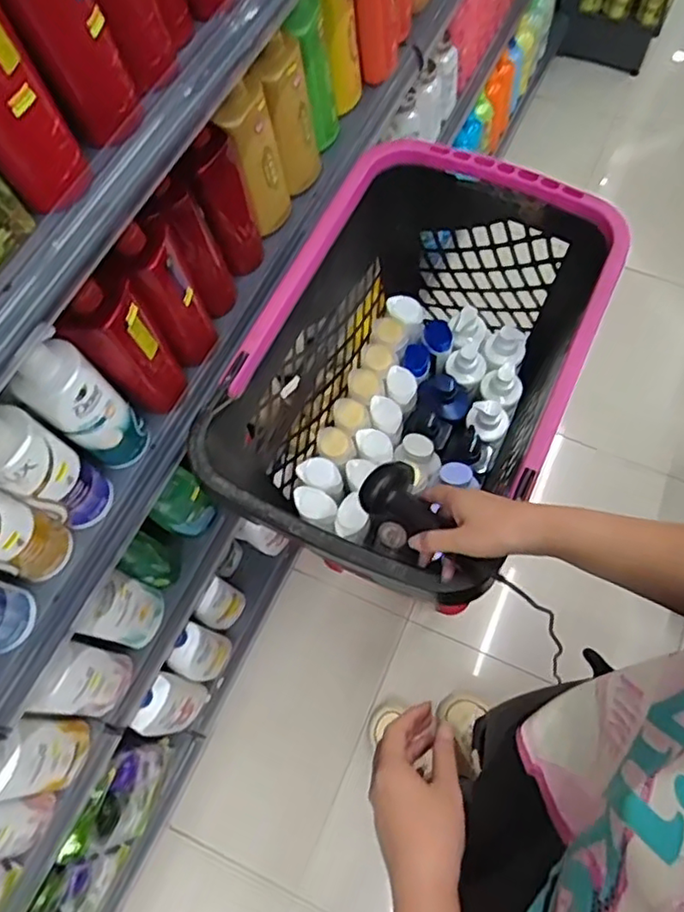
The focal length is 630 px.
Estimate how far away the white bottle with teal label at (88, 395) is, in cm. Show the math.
Edges: (26, 358), (143, 455)
True size ≈ 17.6 cm
Size in the image = √((143 − 26)² + (455 − 358)²) = 152 px
Distance = focal length × true size / size in the image = 630 × 17.6 / 152 = 72.9 cm
